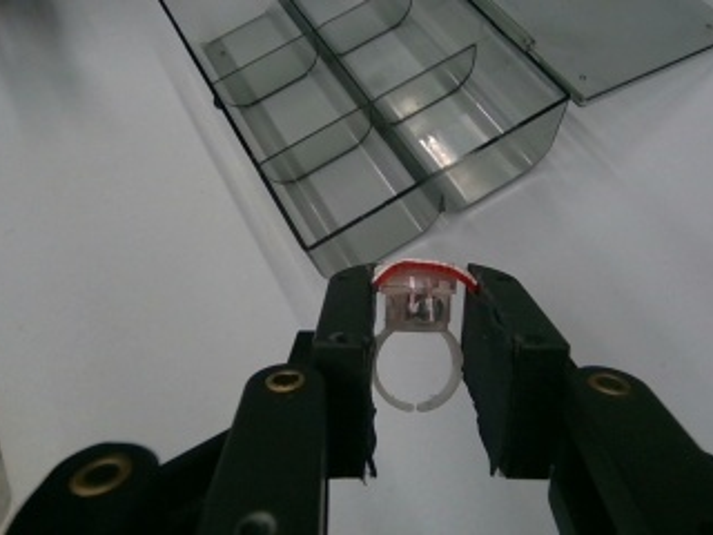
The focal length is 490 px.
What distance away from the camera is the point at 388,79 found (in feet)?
0.86

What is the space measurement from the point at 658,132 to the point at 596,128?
2.8cm

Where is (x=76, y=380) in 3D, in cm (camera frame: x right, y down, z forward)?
(-12.9, 5.2, 22.6)

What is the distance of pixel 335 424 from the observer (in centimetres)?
7.3

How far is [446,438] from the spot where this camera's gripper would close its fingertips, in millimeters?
102

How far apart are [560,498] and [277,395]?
0.04 meters

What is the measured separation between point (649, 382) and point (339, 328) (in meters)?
0.17

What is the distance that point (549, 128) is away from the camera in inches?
7.87

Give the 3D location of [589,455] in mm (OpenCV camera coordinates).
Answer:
(28, 23, 58)

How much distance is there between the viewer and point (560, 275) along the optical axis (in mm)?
209

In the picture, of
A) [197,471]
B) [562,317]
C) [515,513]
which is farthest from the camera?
[562,317]

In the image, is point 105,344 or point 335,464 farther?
point 105,344

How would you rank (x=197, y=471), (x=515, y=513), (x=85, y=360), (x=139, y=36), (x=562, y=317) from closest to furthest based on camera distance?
1. (x=197, y=471)
2. (x=515, y=513)
3. (x=562, y=317)
4. (x=85, y=360)
5. (x=139, y=36)

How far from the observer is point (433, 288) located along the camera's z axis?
0.290ft

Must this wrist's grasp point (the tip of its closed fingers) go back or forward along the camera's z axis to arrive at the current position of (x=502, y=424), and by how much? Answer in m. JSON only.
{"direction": "back", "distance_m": 0.038}

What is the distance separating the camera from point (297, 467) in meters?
0.05

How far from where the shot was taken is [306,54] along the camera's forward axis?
0.869 ft

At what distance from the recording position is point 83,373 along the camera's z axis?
227mm

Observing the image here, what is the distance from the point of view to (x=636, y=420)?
5.9 centimetres

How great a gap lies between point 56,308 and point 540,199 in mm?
240

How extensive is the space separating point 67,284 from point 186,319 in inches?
2.75

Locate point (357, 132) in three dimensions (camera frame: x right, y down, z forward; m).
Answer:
(0.001, -0.067, 0.240)

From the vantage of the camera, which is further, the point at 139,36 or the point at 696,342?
the point at 139,36

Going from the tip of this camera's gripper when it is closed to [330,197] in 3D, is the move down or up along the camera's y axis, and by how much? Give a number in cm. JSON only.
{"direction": "up", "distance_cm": 4.1}

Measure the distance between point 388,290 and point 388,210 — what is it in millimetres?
100

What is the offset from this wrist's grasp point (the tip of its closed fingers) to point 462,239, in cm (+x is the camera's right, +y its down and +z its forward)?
(3.7, -1.9, 11.1)

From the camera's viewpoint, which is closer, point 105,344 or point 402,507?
point 402,507
